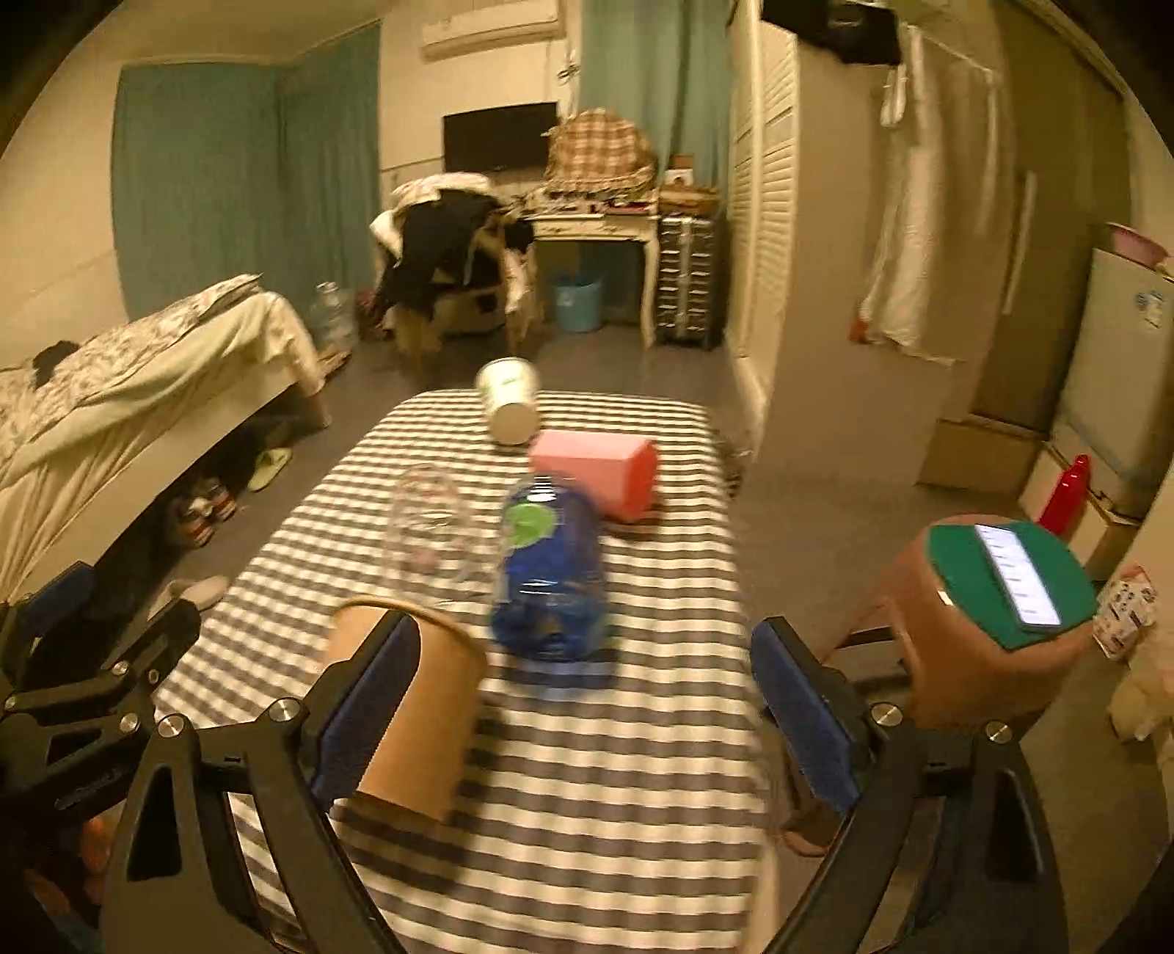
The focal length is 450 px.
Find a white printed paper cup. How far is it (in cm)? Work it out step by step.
Position in the image: (507, 382)
Endpoints: (484, 408), (536, 394)
Size in the image = sqrt((536 - 484)^2 + (408 - 394)^2) = 54 px
Real size: about 5.4 cm
Distance from the camera = focal length * real size / size in the image = 450 * 5.4 / 54 = 45.0 cm
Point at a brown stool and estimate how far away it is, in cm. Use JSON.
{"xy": [939, 667], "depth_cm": 31.8}
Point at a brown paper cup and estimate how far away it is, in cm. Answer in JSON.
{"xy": [417, 763], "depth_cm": 15.2}
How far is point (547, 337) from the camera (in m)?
2.38
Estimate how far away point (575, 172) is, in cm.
199.3
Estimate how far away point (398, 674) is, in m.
0.09
